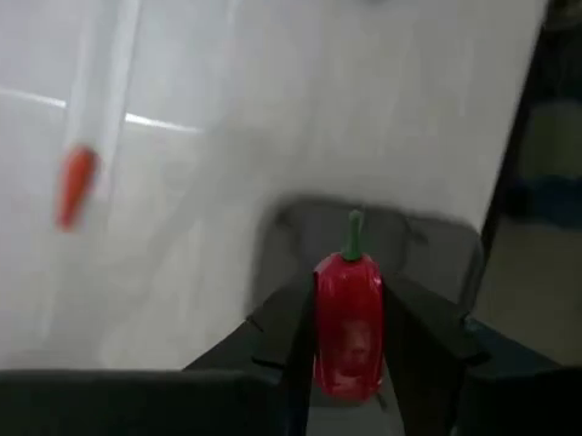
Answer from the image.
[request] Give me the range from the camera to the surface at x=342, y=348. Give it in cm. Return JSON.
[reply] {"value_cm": 9.2}
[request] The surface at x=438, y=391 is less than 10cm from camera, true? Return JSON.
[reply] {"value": true}
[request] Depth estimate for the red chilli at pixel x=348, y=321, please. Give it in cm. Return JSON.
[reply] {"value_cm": 9.1}
